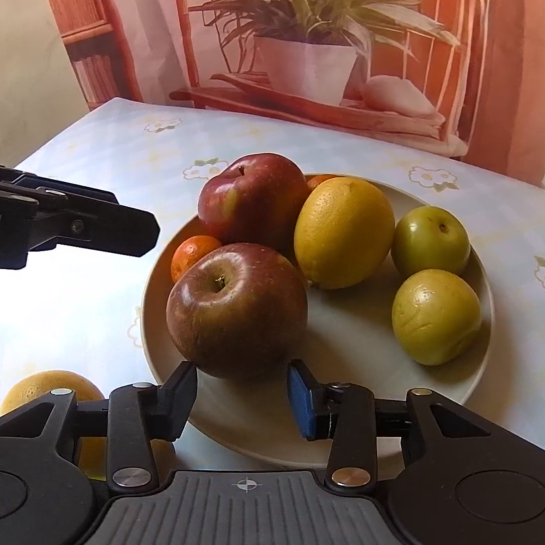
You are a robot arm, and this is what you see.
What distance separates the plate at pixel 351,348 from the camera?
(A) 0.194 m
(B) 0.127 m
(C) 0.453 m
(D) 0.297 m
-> A
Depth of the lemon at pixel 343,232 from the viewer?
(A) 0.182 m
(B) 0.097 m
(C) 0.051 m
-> A
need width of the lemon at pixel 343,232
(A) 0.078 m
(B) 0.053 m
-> B
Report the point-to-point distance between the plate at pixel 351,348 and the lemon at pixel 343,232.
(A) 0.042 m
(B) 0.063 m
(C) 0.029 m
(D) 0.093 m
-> B
